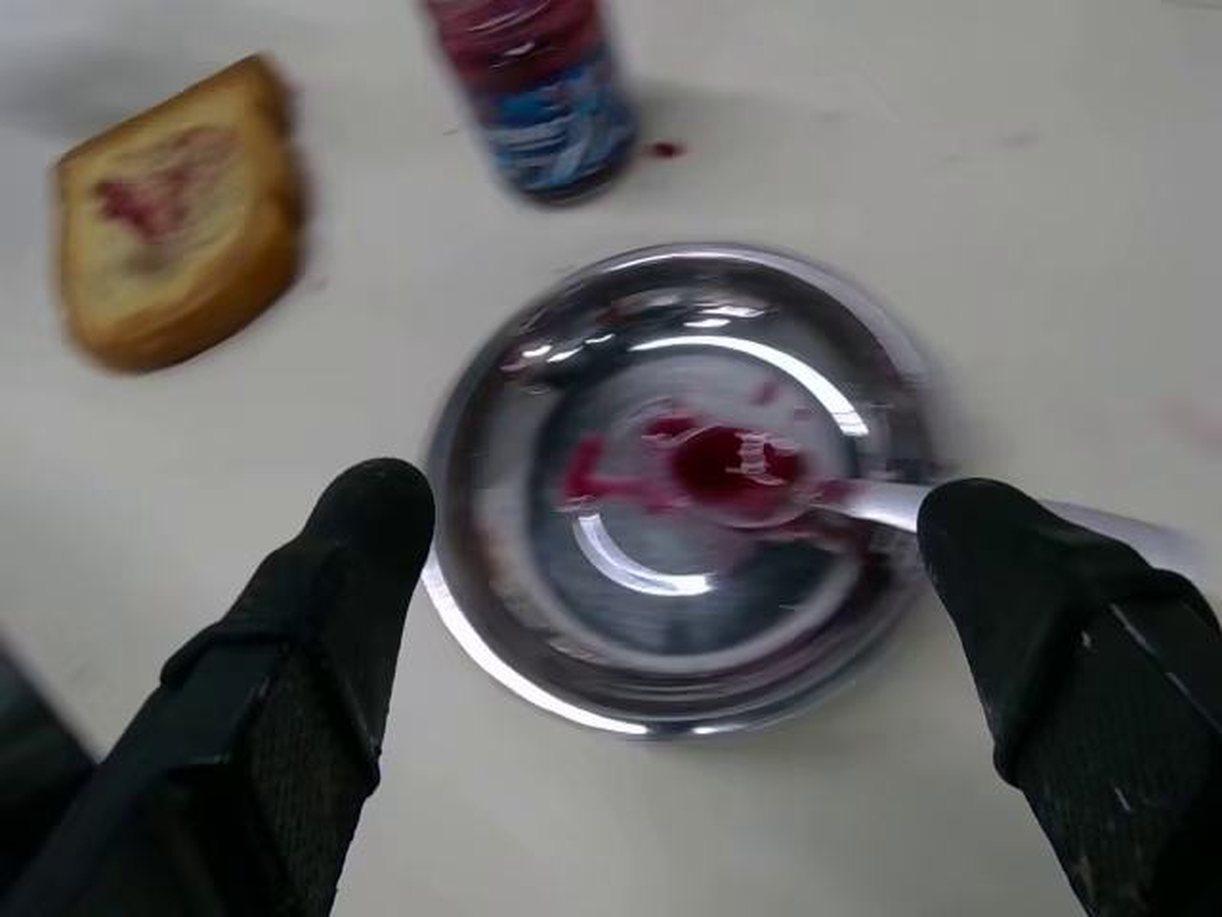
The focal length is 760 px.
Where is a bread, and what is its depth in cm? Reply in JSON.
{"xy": [180, 201], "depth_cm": 31.3}
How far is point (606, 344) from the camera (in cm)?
23.9
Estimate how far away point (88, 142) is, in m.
0.350
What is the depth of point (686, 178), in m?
0.271
